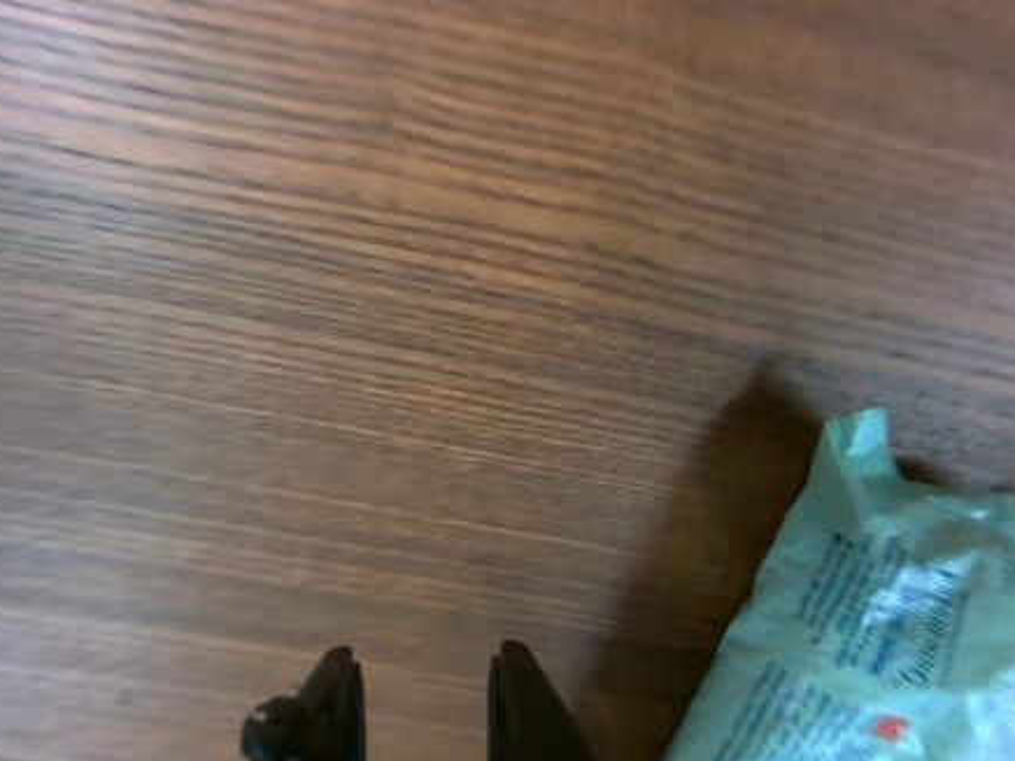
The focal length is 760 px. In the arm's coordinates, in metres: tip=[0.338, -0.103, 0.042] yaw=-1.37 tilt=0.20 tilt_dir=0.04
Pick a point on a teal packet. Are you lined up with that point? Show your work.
Teal packet: at (946, 662)
Where the gripper would land: (418, 520)
Gap right in the picture ≈ 0.086 m
Gap up in the picture ≈ -0.012 m
Picture right, in the arm's axes = (cos(yaw), sin(yaw)) = (cos(-1.37), sin(-1.37)) = (0.199, -0.980)
Picture up, in the arm's axes = (-sin(yaw), cos(yaw)) = (0.980, 0.199)
Move = gap right × picture right + gap up × picture up = 0.086 × (0.199, -0.980) + (-0.012) × (0.980, 0.199) = (0.005, -0.087) m
Goal = tip + move = (0.338, -0.103) + (0.005, -0.087) = (0.343, -0.190) m
Length of the move = √(0.005² + (-0.087)²) = 0.087 m
Lined up (within 0.02 m)? 0.087 ≥ 0.02, so no
